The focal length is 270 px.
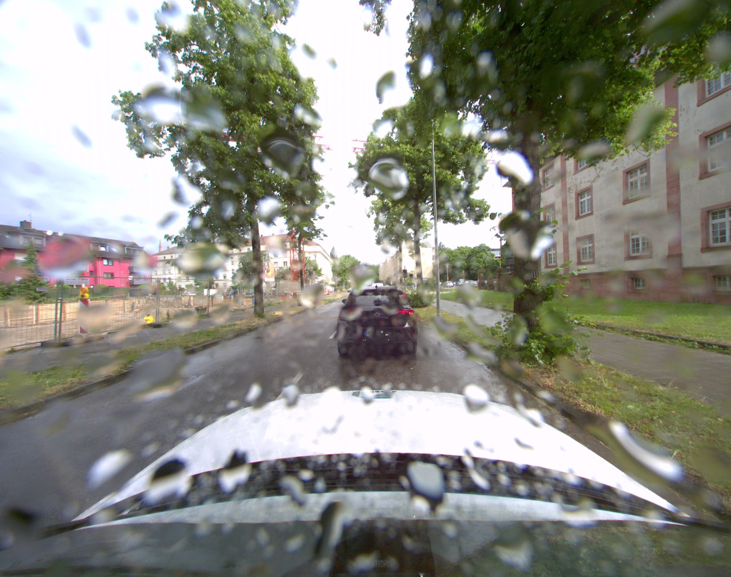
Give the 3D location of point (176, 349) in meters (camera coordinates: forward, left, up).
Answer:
(6.90, 4.91, -1.57)

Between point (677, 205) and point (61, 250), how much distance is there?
8159cm

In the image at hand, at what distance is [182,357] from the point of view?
6.75 metres

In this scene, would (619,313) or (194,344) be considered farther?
(619,313)

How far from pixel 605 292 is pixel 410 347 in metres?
19.1

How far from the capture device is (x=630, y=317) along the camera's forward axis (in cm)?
819

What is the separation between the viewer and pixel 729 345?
191 inches

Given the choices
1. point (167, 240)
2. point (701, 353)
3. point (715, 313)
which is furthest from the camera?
point (167, 240)

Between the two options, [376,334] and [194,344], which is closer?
[376,334]

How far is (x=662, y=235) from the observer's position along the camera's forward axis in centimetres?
1429

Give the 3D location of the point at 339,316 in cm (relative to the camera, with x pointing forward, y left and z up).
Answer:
(569, 65, -61)

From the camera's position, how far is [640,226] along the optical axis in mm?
15596

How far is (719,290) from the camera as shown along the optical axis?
1202 centimetres

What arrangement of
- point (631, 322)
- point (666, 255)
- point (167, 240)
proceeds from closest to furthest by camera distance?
point (631, 322) < point (167, 240) < point (666, 255)

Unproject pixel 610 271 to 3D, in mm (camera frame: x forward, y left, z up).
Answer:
(17413, -15304, 989)

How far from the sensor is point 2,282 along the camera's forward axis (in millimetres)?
36189

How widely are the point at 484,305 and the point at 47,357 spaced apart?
662 inches

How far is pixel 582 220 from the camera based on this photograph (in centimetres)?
1962

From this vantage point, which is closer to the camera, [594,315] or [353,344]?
[353,344]

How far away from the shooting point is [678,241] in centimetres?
1354

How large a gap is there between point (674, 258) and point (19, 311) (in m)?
61.5

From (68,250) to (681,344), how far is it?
78401 millimetres

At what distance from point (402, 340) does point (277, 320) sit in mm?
9506
